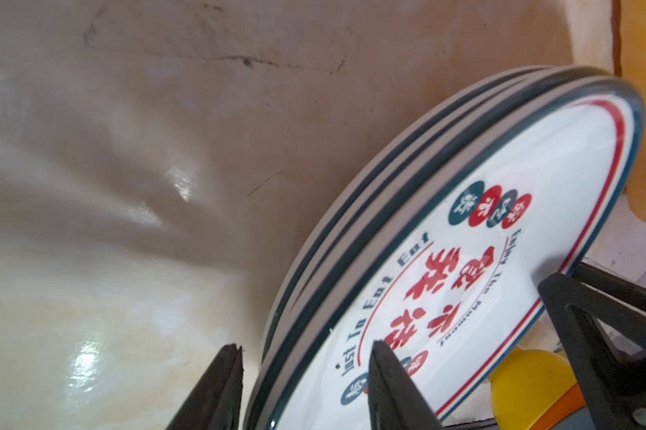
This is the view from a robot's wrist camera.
Work out whether, in its camera frame, the gripper shifts up or down to point straight at the white plate at pixel (561, 153).
(a) up
(b) down
(a)
Measure the sideways offset of the white plate at pixel (561, 153) from the jaws.
(a) right: 10.0cm
(b) left: 10.0cm
(a)
The white plate at pixel (561, 153) — depth?
(a) 1.9cm
(b) 12.1cm
(c) 6.5cm
(d) 3.5cm
(b)
